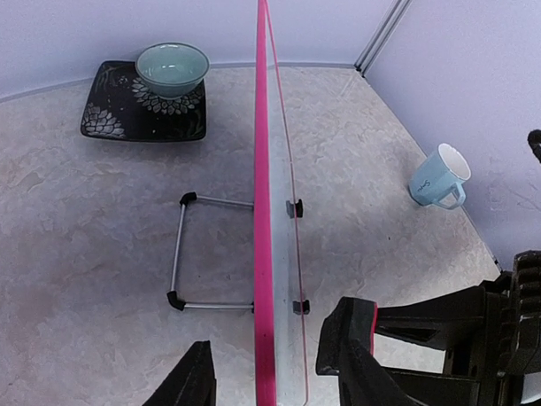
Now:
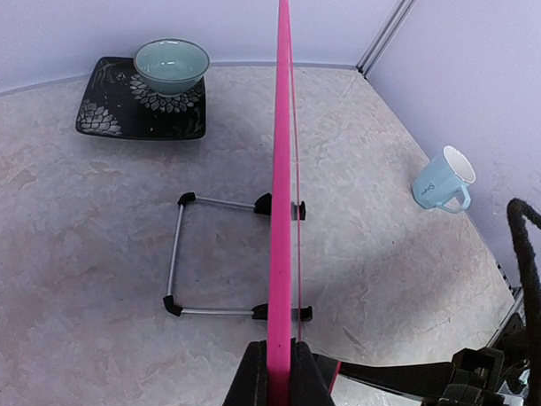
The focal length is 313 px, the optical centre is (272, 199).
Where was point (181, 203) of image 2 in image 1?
[182, 202]
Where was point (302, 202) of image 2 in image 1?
[299, 200]
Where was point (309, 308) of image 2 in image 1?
[306, 301]
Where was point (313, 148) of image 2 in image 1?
[311, 147]
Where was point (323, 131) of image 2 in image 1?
[321, 130]
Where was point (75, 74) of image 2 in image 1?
[79, 78]
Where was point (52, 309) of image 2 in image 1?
[61, 305]
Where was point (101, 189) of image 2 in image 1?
[106, 190]
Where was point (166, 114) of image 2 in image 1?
[167, 116]
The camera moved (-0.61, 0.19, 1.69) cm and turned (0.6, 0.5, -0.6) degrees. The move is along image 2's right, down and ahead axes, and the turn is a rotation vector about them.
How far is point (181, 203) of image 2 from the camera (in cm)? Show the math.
Match in image 1: (182, 202)
Lens distortion: small
Corrected for the turn = (182, 202) rotated by (-0.6, -0.5, 0.6) degrees = (179, 204)
Shift in x = 179 - 181 = -2 px, too small to triangulate
Depth by eye: about 38.7 cm
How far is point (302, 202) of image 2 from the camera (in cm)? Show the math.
Match in image 1: (299, 200)
Lens distortion: small
Corrected for the turn = (299, 200) rotated by (-0.6, -0.5, 0.6) degrees = (296, 204)
Shift in x = 296 - 302 = -6 px, too small to triangulate
Depth by eye: about 45.6 cm
